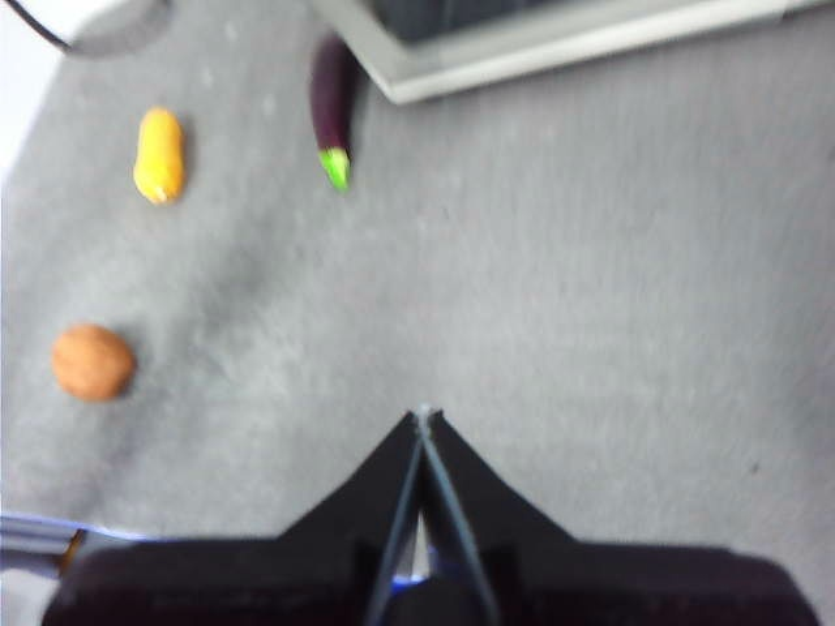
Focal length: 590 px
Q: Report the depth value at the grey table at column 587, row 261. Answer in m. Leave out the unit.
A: 0.38
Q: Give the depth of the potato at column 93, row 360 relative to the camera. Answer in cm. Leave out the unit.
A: 52
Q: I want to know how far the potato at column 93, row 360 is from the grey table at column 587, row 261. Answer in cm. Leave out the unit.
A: 42
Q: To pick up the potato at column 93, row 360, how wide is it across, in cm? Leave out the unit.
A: 7
